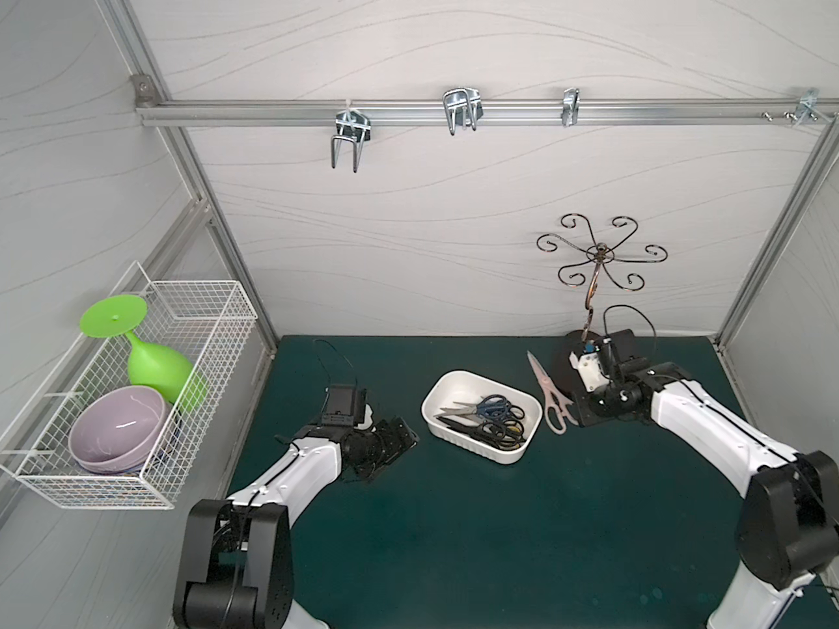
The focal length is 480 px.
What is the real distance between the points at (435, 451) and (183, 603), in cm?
61.2
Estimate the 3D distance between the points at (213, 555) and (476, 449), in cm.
58.8
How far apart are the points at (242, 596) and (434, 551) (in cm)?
48.5
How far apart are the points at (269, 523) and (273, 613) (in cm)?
8.6
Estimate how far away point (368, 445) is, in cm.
78.9
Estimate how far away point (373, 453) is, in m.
0.81
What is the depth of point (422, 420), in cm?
100.4
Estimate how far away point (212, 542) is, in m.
0.46
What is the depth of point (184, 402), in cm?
62.6
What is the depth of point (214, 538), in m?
0.46
